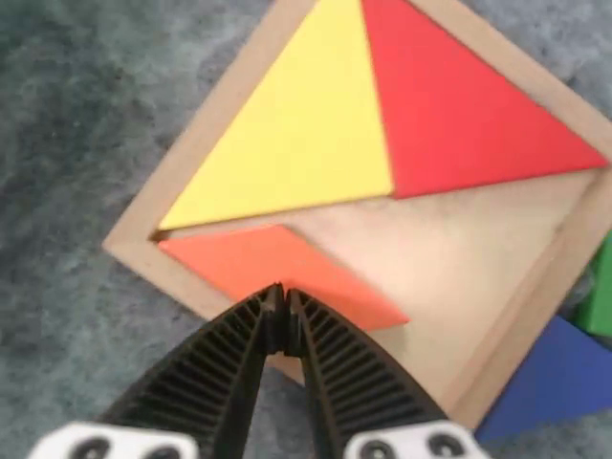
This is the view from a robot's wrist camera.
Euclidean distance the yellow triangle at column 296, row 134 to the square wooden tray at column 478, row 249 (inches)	3
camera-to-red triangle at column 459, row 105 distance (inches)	5
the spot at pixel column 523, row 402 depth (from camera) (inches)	5
